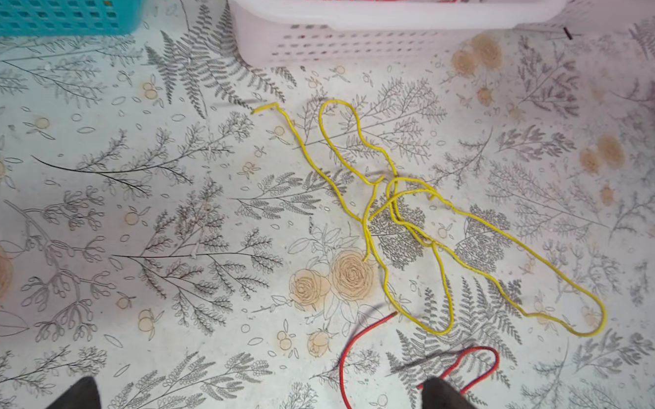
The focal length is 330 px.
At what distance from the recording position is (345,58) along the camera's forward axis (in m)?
0.294

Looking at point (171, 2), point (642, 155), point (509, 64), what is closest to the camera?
point (171, 2)

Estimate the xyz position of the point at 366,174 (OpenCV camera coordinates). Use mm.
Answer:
(31, -24, 305)

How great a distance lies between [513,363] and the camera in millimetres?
326

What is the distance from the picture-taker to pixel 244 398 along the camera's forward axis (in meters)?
0.223

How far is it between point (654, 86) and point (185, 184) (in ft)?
1.963

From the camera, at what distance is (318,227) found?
0.275 m

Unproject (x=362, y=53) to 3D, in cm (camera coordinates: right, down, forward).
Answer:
(2.6, -11.9, 29.2)

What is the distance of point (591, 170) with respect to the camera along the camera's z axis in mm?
428

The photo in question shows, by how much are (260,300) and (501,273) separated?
0.756 ft

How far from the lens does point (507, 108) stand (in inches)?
15.61

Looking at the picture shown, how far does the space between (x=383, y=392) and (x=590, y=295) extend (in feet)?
0.809

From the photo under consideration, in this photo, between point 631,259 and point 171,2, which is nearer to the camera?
point 171,2

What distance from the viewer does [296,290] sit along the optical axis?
25.6 centimetres

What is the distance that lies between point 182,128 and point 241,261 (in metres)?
0.108

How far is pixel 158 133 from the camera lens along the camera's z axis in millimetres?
234

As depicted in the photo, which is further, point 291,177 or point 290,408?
point 291,177

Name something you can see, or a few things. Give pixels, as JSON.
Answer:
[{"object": "thin red cable", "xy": [342, 378]}]
